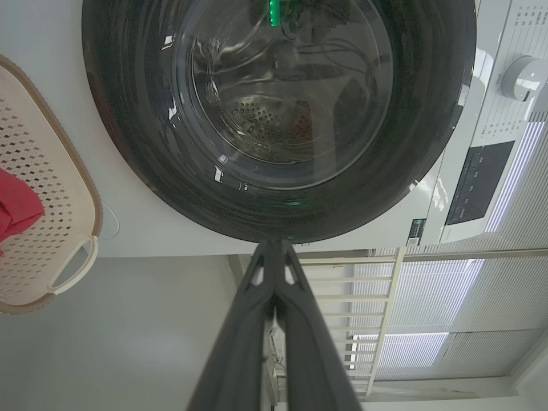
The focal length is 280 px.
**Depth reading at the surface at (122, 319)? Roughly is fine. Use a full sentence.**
From the lens, the surface at (122, 319) is about 74 cm away.

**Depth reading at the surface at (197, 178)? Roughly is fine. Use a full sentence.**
From the lens, the surface at (197, 178) is about 46 cm away.

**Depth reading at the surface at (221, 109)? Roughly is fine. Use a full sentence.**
From the lens, the surface at (221, 109) is about 46 cm away.

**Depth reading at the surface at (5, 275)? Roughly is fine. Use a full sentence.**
From the lens, the surface at (5, 275) is about 41 cm away.

